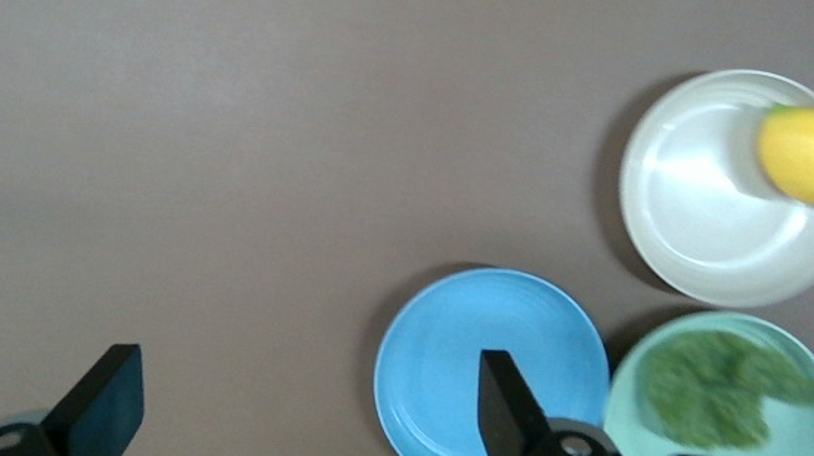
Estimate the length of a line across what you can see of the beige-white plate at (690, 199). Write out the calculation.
Actual span ≈ 19.6 cm
Edges: (716, 73), (716, 304)
Span in the image = 304 − 73 = 231 px
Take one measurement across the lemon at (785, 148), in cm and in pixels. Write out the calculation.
Actual span ≈ 7.2 cm
Edges: (785, 106), (785, 194)
Span in the image = 194 − 106 = 88 px
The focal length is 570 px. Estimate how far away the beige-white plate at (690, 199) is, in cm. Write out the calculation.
Distance = focal length × actual span / span in the image = 570 × 19.6 / 231 = 48.4 cm
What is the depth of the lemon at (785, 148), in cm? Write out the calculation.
Distance = focal length × actual span / span in the image = 570 × 7.2 / 88 = 46.6 cm
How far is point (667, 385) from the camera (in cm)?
48.9
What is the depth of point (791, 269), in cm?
48.4
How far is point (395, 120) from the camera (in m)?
0.498
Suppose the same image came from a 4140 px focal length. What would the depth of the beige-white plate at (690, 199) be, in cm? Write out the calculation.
Distance = focal length × actual span / span in the image = 4140 × 19.6 / 231 = 351.3 cm
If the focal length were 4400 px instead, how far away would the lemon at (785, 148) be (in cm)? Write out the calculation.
Distance = focal length × actual span / span in the image = 4400 × 7.2 / 88 = 360.0 cm
